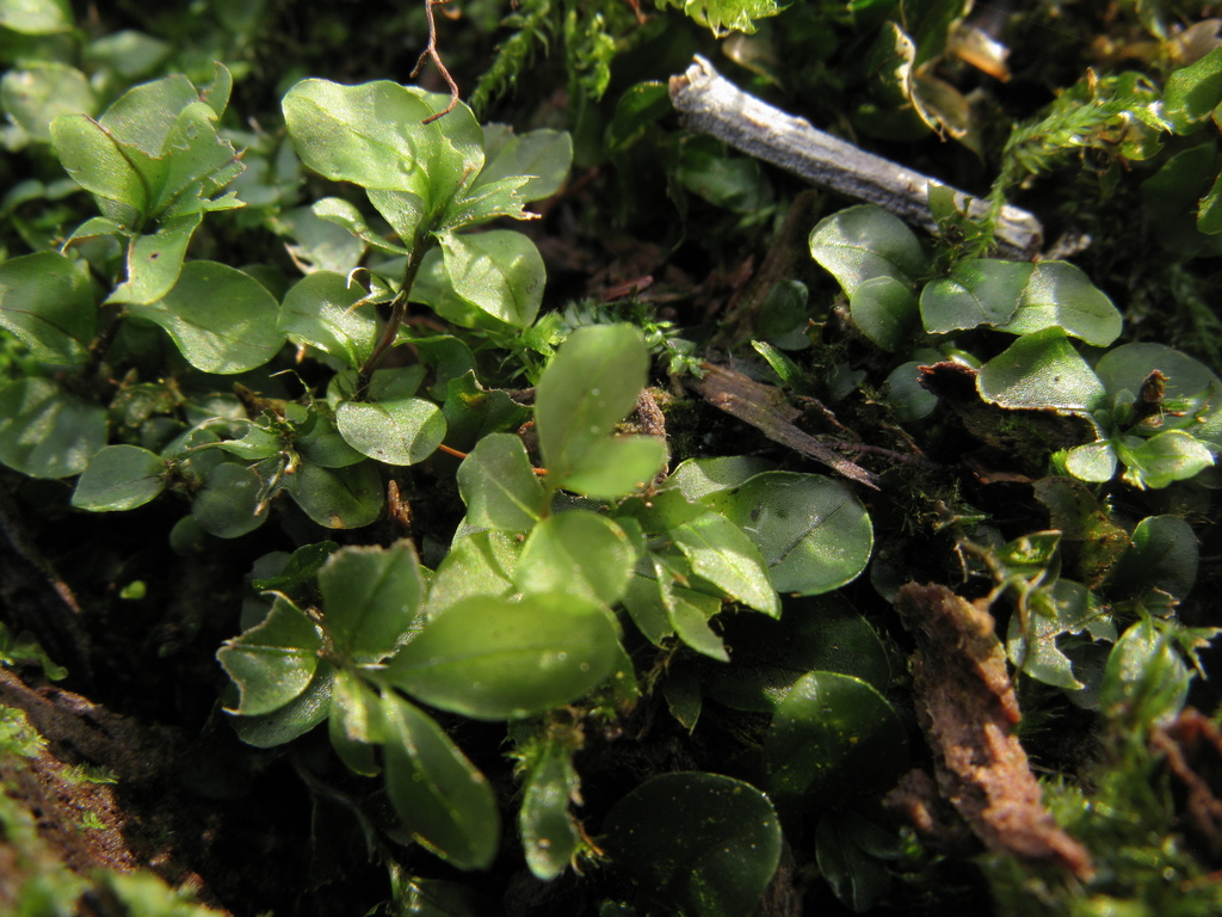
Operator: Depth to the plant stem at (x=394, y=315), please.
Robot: 33 mm.
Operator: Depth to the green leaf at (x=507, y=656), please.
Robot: 25 mm.
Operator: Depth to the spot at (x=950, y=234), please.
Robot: 35 mm.
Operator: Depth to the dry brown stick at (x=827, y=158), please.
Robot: 38 mm.
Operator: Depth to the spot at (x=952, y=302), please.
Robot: 33 mm.
